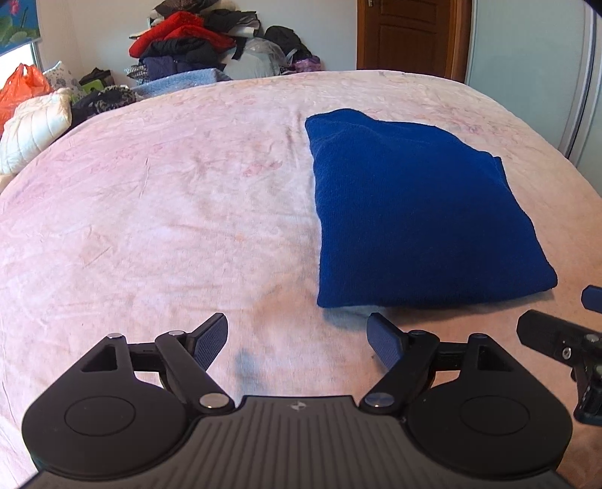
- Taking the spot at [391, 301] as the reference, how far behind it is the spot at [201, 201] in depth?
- Looks like 11 centimetres.
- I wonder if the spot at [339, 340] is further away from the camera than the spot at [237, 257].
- no
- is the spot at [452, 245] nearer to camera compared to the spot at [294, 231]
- yes
